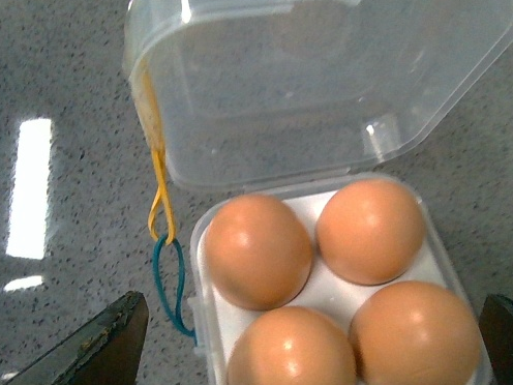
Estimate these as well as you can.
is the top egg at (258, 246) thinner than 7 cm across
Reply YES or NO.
YES
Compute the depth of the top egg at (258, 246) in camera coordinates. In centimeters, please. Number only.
14.0
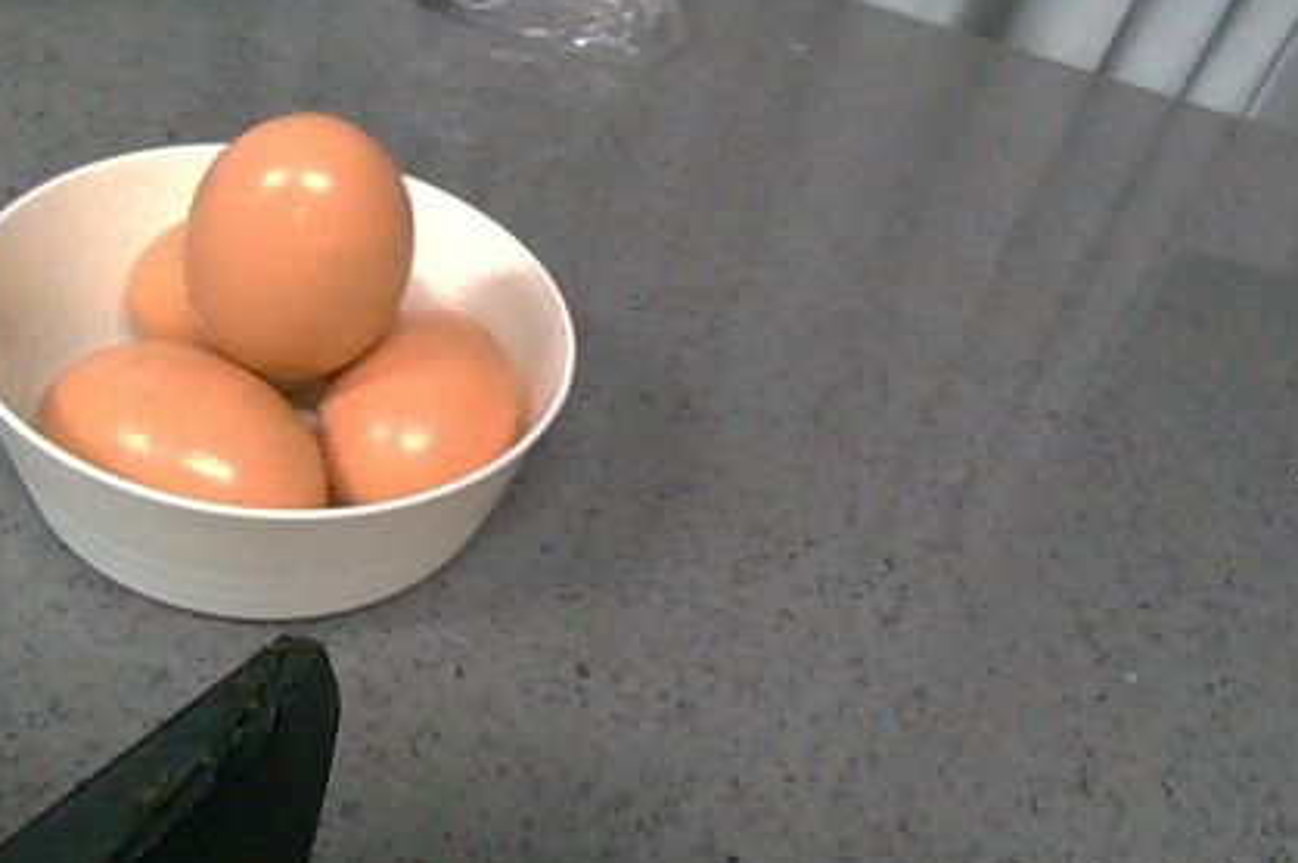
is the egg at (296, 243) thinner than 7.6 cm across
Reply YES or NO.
YES
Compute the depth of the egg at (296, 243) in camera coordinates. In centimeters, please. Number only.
22.8
